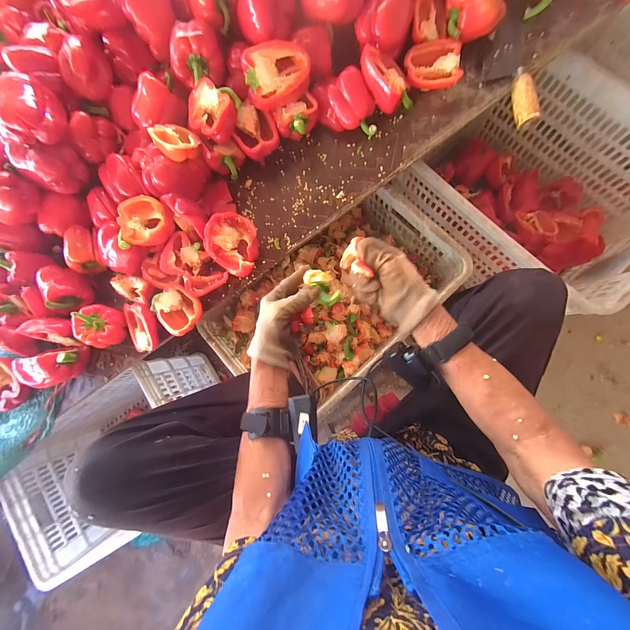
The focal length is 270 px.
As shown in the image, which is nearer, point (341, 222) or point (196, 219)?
point (196, 219)

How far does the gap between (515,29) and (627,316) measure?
2.422 ft

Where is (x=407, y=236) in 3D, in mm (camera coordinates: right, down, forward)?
(223, -189, 644)

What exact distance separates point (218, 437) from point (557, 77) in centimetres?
92.3

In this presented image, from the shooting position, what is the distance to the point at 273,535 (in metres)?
0.20

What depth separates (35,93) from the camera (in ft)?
1.49

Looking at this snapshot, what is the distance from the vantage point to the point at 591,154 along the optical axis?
0.59 metres

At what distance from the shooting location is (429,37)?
466mm

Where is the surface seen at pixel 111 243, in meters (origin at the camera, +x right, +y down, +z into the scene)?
(-0.381, -0.133, 0.503)

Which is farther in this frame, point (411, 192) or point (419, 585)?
point (411, 192)

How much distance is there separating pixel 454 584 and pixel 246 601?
12.9 cm

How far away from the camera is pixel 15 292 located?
0.55 metres

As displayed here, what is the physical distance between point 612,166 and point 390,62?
1.769ft

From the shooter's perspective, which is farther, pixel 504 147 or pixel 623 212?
pixel 504 147

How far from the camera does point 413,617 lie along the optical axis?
0.491ft

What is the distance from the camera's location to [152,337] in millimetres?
516

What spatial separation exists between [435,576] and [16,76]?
838 millimetres

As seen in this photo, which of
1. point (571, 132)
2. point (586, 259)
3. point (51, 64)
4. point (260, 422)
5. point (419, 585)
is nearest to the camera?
point (419, 585)

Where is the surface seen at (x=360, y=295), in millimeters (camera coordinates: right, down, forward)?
(63, -28, 378)

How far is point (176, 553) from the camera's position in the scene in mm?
879

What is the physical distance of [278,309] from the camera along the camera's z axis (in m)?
0.38

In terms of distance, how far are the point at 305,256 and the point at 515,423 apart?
0.51m

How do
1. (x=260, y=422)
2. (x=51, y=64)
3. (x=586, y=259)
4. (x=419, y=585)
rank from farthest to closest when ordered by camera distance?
(x=586, y=259) → (x=51, y=64) → (x=260, y=422) → (x=419, y=585)
